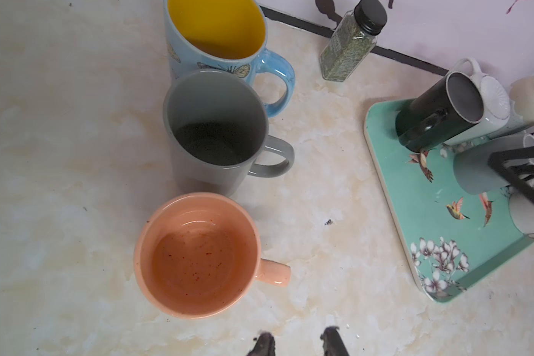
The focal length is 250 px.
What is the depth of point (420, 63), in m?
0.532
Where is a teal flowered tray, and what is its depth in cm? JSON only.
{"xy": [456, 249], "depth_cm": 42.7}
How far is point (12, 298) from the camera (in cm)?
21.4
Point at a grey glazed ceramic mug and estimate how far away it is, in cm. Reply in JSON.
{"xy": [215, 115], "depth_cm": 25.9}
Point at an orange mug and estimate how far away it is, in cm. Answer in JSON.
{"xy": [197, 262], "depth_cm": 26.7}
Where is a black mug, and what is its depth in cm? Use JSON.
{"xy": [448, 108], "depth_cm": 35.1}
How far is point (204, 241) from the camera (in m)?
0.272
